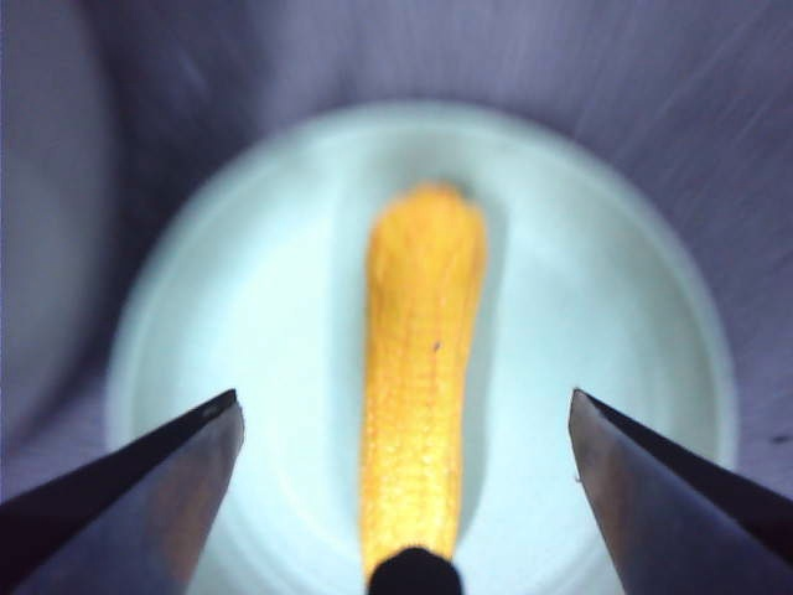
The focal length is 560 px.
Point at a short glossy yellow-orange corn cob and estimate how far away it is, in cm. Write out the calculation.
Position in the image: (428, 242)
Endpoints: (418, 546), (428, 184)
Size in the image = √((428 - 418)² + (546 - 184)²) = 362 px
Physical size ≈ 11.3 cm
Depth = focal length × physical size / size in the image = 560 × 11.3 / 362 = 17.5 cm
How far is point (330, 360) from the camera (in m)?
0.21
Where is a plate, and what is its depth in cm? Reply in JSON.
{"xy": [245, 303], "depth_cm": 20.5}
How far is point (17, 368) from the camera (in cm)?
15.8
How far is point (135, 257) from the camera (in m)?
0.21
